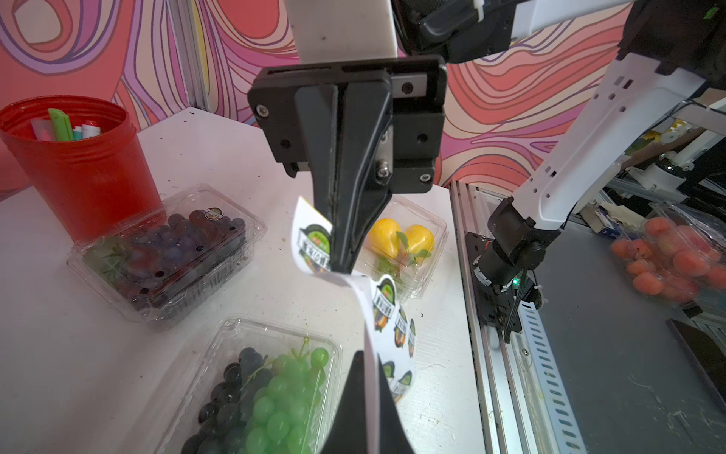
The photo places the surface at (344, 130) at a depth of 111 mm.
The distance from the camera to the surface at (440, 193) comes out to 645 mm.
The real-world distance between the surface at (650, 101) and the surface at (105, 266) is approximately 588 mm.
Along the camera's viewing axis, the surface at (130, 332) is 287 mm out.
